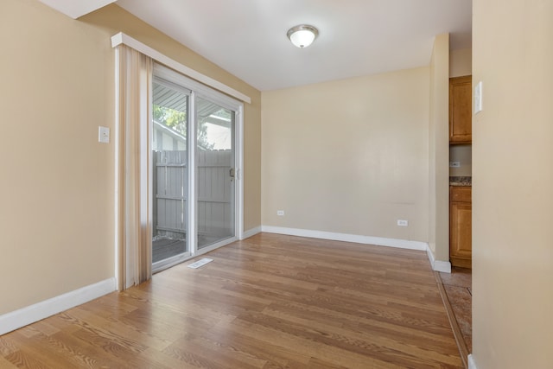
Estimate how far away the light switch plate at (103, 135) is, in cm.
224.0
